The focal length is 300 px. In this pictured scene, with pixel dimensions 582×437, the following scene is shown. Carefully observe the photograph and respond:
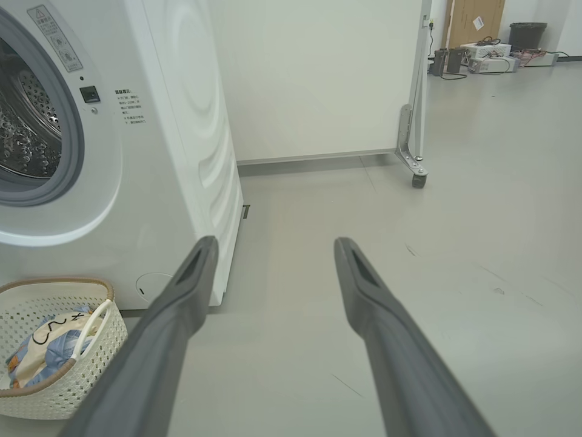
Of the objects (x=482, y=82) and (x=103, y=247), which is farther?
(x=482, y=82)

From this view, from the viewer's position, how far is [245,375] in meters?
0.512

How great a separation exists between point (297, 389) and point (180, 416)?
19.2cm

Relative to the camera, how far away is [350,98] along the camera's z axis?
3.137ft

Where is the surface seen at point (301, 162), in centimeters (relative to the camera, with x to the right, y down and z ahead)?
(3.8, -22.9, 122.0)

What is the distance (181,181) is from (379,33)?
0.744 metres

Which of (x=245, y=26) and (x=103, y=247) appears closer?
(x=103, y=247)

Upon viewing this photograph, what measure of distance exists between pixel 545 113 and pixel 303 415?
175.0 cm

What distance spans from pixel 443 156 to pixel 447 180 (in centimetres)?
19.6

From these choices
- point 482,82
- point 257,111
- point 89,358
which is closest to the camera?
point 89,358

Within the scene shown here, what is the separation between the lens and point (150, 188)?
0.432 meters

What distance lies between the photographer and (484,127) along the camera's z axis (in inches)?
54.31

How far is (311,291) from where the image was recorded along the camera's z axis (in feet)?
2.166

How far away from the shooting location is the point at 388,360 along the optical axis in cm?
6.9

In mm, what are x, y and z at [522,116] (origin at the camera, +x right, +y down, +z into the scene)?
(1083, -479, 1463)

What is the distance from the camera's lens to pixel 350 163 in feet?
3.863

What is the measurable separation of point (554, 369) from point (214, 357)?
56.7 cm

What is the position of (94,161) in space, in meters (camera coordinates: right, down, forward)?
(-0.294, -0.086, 0.421)

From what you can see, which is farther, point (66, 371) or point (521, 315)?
point (521, 315)

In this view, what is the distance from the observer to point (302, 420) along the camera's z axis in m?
0.452

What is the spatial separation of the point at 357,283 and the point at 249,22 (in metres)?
0.925

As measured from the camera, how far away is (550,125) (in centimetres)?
134.4

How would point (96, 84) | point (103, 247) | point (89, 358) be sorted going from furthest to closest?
point (103, 247) > point (89, 358) > point (96, 84)
